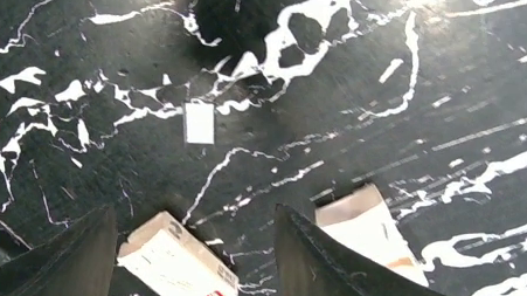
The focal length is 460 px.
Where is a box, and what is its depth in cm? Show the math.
Location: (163, 254)
Endpoints: (160, 295), (203, 244)
Size in pixels = √((203 − 160)² + (295 − 244)²) = 67 px
True size ≈ 3.3 cm
Depth = focal length × true size ÷ size in pixels = 460 × 3.3 ÷ 67 = 22.7 cm
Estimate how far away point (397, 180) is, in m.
0.198
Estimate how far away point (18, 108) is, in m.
0.204
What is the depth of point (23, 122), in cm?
20.8
